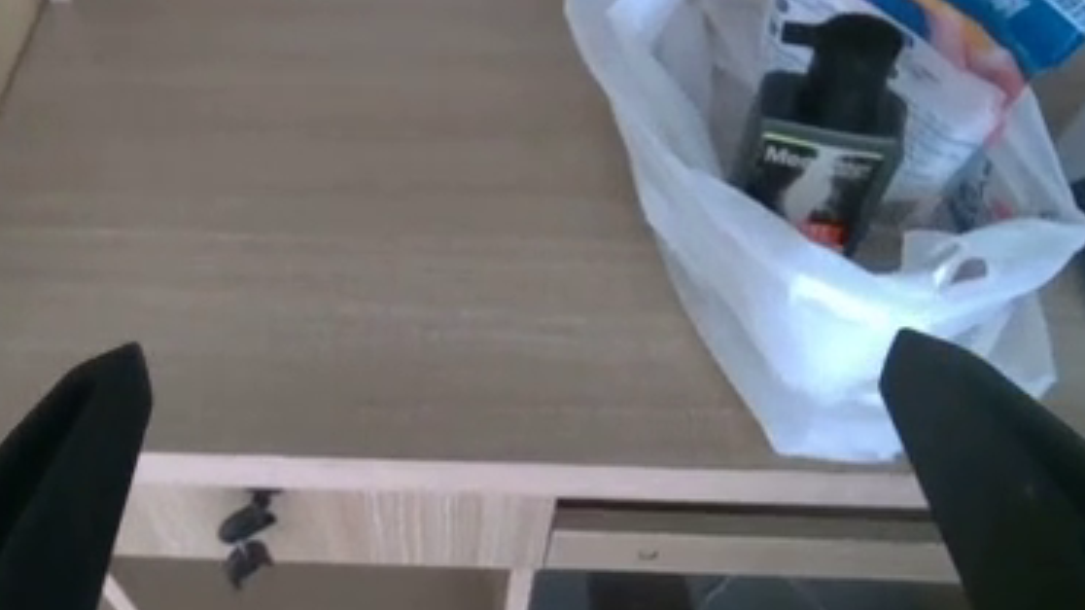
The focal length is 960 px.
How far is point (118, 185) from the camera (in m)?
0.51
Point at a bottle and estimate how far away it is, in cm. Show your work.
Pixel: (821, 144)
Opposite edges: (759, 96), (900, 151)
Size in the image = √((900 − 759)² + (151 − 96)²) = 151 px
Real size ≈ 6.0 cm
Distance = focal length × real size / size in the image = 960 × 6.0 / 151 = 38.1 cm
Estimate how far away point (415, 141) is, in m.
0.53
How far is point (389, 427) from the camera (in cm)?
42.5
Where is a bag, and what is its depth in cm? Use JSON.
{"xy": [794, 316], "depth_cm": 35.1}
